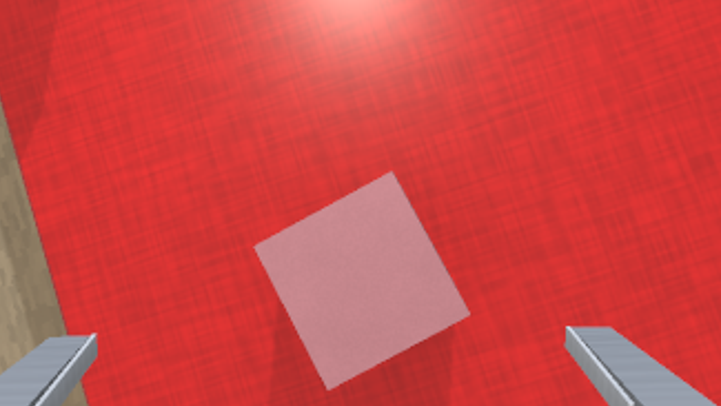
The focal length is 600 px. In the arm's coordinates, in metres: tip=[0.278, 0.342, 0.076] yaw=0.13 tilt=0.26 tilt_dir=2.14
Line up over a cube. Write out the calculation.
Cube: at (360, 280)
Going straight down, the gripper lands at: (347, 306)
Error right in the image ~ 0.003 m
Error up in the image ~ 0.006 m
Image right, in the arm's axes = (cos(yaw), sin(yaw)) = (cos(0.13), sin(0.13)) = (0.992, 0.130)
Image up, in the arm's axes = (-sin(yaw), cos(yaw)) = (-0.130, 0.992)
Move = error right * image right + error up * image up = 0.003 * (0.992, 0.130) + 0.006 * (-0.130, 0.992) = (0.002, 0.006) m
New position = tip + move = (0.278, 0.342) + (0.002, 0.006) = (0.280, 0.348) m
Length of the move = sqrt(0.002**2 + 0.006**2) = 0.006 m
Already lined up (within 0.02 m)? 0.006 < 0.02, so yes
